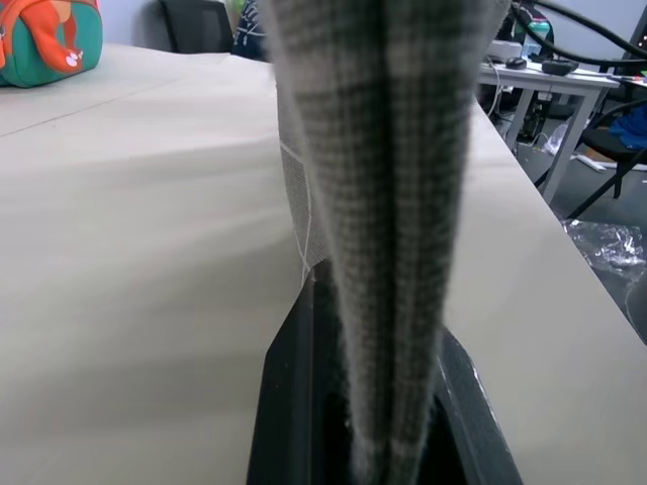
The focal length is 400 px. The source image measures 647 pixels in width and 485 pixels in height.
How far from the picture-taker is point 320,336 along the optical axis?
6.7 centimetres

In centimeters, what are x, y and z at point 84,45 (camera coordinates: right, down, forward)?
(-26.6, -22.2, 43.9)

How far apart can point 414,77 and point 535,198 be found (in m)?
0.275

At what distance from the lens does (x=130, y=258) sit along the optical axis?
6.86 inches

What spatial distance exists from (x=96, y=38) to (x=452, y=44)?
0.551 m

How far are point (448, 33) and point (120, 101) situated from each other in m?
0.420

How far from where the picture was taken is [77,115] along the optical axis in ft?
1.117

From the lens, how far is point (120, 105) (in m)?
0.379

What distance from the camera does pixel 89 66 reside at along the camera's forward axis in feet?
1.522

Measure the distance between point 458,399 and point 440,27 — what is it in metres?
0.054

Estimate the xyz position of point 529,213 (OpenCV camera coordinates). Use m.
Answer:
(0.137, -0.020, 0.263)

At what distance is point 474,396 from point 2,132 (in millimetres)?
360

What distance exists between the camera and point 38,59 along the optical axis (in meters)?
0.373

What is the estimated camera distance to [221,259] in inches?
7.04

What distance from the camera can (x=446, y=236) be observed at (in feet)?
0.190

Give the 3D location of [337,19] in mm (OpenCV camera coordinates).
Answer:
(2, -27, 48)

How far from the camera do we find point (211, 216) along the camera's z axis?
0.210 metres
